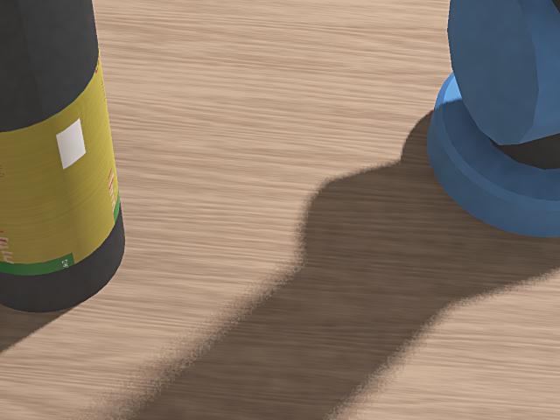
Seen from the camera, the spot at pixel 113,78 lies at a depth of 0.64 metres.
From where the picture was taken, the spot at pixel 401,73 is about 0.66 metres away.
The camera is separated from the spot at pixel 414,328 by 0.55 metres.
distance from the spot at pixel 414,328 to the spot at pixel 483,41 is roughly 0.16 metres
The distance separating the spot at pixel 451,135 and the spot at pixel 331,149 is roughly 0.08 metres.
